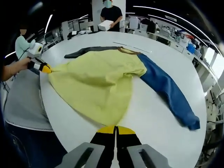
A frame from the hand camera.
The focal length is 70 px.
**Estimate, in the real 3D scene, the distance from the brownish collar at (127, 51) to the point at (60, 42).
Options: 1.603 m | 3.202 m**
1.603 m

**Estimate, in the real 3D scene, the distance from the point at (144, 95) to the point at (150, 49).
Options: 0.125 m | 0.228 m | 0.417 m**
0.417 m

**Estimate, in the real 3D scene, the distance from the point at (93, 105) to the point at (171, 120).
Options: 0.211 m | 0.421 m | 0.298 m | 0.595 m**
0.211 m

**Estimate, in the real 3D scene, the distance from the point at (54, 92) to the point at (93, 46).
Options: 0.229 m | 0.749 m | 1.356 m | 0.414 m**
0.414 m

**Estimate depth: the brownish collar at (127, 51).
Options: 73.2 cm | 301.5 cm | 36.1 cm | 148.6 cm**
36.1 cm

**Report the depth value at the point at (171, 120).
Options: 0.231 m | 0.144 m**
0.144 m

